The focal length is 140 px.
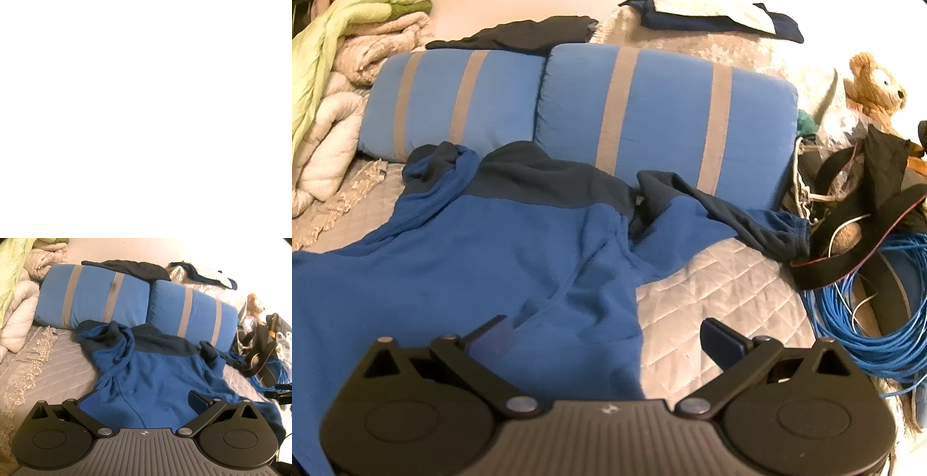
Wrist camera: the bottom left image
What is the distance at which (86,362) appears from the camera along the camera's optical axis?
426mm

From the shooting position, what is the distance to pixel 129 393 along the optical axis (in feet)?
1.08

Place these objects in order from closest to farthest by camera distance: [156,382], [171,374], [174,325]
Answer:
[156,382] → [171,374] → [174,325]

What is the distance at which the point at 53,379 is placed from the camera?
0.33 meters

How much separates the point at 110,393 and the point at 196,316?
0.57 m

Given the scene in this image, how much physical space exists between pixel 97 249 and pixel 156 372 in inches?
35.26

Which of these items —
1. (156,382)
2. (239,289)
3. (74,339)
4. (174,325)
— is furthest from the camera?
(239,289)

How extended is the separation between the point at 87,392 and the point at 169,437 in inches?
12.61

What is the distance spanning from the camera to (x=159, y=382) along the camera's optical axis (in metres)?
0.41

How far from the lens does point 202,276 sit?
24.26 inches

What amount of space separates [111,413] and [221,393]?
0.36 metres

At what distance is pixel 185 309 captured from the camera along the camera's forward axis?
62.3 cm

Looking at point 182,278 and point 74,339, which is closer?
point 74,339

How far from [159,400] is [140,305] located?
17.49 inches

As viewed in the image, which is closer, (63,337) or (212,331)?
(63,337)

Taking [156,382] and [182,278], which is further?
[182,278]

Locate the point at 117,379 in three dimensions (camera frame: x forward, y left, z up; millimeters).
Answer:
(368, 76, -51)

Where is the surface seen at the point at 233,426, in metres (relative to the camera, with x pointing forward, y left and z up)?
(0.057, -0.048, -0.036)

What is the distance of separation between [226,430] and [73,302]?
63.5 cm

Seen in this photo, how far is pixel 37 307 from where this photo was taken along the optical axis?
0.43 metres

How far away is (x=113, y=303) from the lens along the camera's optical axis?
551mm

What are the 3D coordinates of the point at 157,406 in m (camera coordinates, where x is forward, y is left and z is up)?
(0.323, -0.031, -0.113)

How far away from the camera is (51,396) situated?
27.6 centimetres
